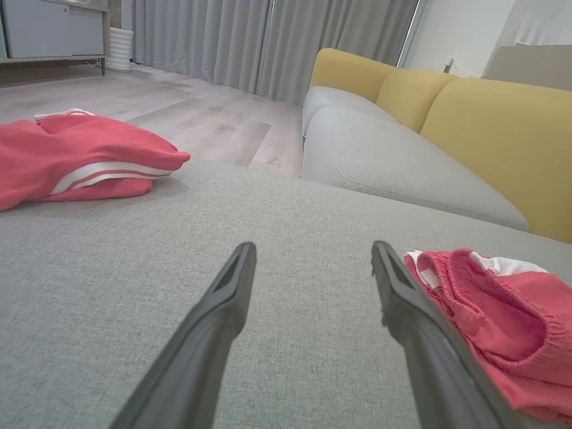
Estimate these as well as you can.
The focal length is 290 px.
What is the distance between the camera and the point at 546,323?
17.2 cm.
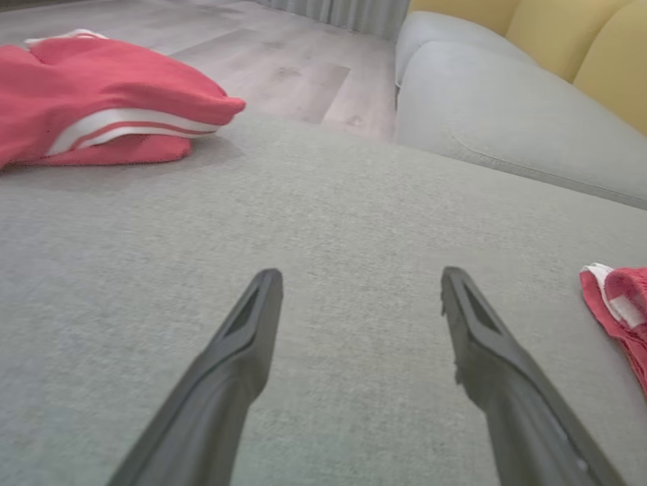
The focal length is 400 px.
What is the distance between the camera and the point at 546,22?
180.0 cm.
